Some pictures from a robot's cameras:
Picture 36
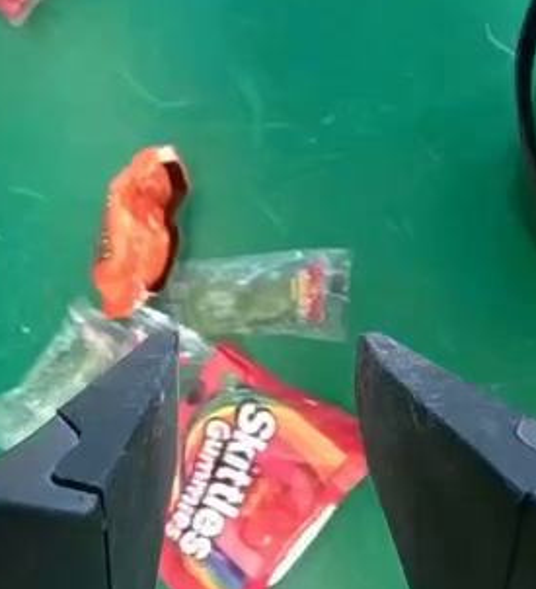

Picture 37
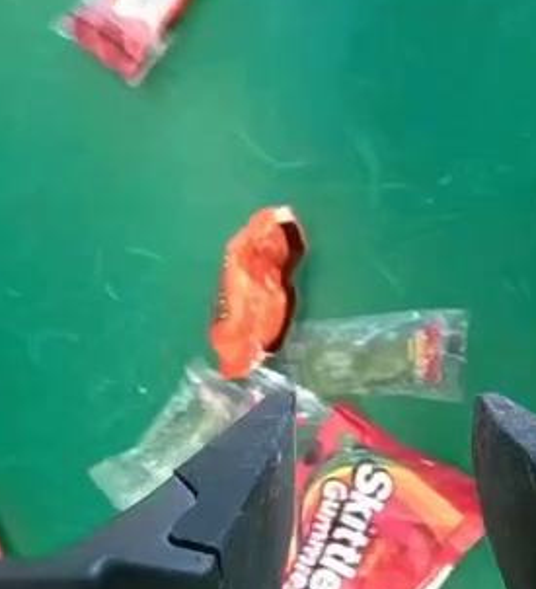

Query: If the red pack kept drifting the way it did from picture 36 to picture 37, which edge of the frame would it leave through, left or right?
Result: right
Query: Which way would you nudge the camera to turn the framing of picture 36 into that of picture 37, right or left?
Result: left
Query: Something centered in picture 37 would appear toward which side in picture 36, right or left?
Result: left
